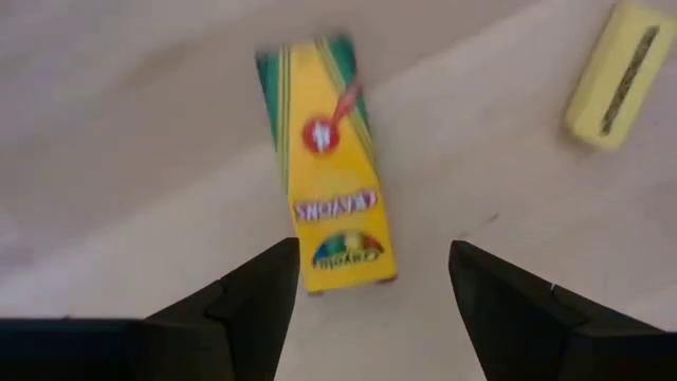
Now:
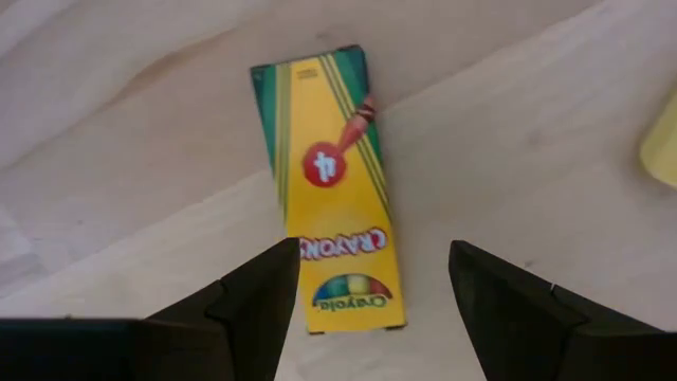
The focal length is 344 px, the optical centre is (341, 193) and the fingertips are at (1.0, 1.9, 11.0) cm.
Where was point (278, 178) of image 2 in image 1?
[280, 147]
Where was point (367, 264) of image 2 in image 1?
[361, 221]
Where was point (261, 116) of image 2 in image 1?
[265, 94]
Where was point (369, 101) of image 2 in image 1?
[357, 80]
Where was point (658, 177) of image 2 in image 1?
[580, 137]
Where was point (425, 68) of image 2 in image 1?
[400, 55]
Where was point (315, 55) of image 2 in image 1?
[311, 41]
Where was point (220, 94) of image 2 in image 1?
[226, 78]
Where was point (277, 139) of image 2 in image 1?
[279, 113]
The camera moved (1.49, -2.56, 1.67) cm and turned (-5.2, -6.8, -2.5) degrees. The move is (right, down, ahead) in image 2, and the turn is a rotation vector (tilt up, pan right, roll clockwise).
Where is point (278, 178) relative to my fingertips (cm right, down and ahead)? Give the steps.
Match in image 1: (280, 147)
Lens distortion: small
Without the rotation = (280, 147) rotated by (5.2, 6.8, 2.5) degrees = (324, 114)
Disparity in y = 114 − 178 = -64 px
Pixels from centre = 114 − 193 = -79 px
Depth = (focal length × move down − pixels from centre × move ahead) ÷ disparity = (344 × (-2.56) − (-79) × 1.67) ÷ (-64) = (-880.64 − (-131.93)) ÷ (-64) = -748.71 ÷ (-64) = 11.7 cm
Right of the camera = (x − centre x) × depth ÷ focal length = (278 − 341) × 11.7 ÷ 344 = -2.1 cm
Down from the camera = (y − centre y) × depth ÷ focal length = (178 − 193) × 11.7 ÷ 344 = -0.5 cm
From the fingertips = (right, down, depth) − fingertips = (-2.1, -0.5, 11.7) − (1.0, 1.9, 11.0) = (-3.1, -2.4, 0.7) cm
Would the fingertips close on that exact spot? no
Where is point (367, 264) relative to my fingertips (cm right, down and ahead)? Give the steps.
Match in image 1: (361, 221)
Lens distortion: small
Without the rotation = (361, 221) rotated by (5.2, 6.8, 2.5) degrees = (402, 192)
Disparity in y = 192 − 264 = -72 px
Pixels from centre = 192 − 193 = -1 px
Depth = (focal length × move down − pixels from centre × move ahead) ÷ disparity = (344 × (-2.56) − (-1) × 1.67) ÷ (-72) = (-880.64 − (-1.67)) ÷ (-72) = -878.97 ÷ (-72) = 12.2 cm
Right of the camera = (x − centre x) × depth ÷ focal length = (367 − 341) × 12.2 ÷ 344 = 0.9 cm
Down from the camera = (y − centre y) × depth ÷ focal length = (264 − 193) × 12.2 ÷ 344 = 2.5 cm
From the fingertips = (right, down, depth) − fingertips = (0.9, 2.5, 12.2) − (1.0, 1.9, 11.0) = (-0.1, 0.6, 1.2) cm
Would the fingertips close on that exact spot? maybe
